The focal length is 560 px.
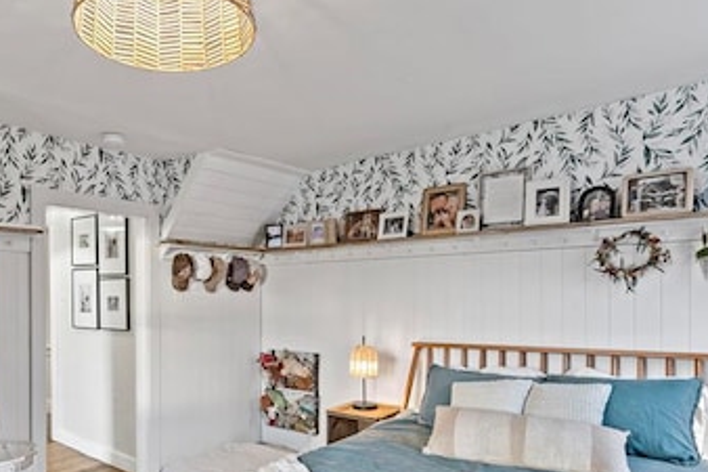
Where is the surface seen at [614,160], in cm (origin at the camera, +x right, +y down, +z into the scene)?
(140, -38, 357)

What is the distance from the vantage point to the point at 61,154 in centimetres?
347

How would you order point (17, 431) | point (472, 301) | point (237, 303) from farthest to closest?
point (237, 303) → point (472, 301) → point (17, 431)

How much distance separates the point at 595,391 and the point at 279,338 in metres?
2.55

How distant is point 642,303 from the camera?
11.2 ft

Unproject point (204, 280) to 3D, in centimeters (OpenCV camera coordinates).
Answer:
(-121, 36, 433)

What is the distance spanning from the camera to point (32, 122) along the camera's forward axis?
315cm

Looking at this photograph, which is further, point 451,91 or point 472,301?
point 472,301

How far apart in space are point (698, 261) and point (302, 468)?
2.35 meters

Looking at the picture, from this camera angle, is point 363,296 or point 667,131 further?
point 363,296

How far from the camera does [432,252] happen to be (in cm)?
406

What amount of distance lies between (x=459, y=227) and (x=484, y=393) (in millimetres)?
1214

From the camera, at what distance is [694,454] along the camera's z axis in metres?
2.77

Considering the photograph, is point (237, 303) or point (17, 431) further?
point (237, 303)

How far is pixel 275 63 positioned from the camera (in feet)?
8.84

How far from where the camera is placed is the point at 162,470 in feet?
12.6

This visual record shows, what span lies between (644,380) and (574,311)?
63cm

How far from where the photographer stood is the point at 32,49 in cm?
232

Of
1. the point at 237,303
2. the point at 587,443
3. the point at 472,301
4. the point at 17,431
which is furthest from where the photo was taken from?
the point at 237,303

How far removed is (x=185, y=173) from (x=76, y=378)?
2311mm

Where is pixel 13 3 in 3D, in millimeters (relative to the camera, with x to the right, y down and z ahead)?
(-1257, -854, 1988)

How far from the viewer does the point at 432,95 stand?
3.24 meters

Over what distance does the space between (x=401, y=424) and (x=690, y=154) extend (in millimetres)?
2063
